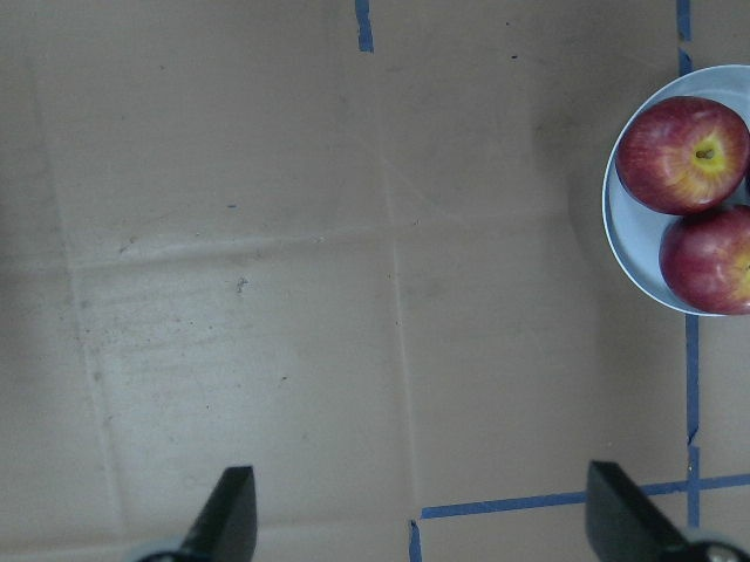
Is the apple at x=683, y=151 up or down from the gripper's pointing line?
up
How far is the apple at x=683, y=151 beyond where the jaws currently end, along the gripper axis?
about 20.1 cm
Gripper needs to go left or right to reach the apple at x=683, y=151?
right
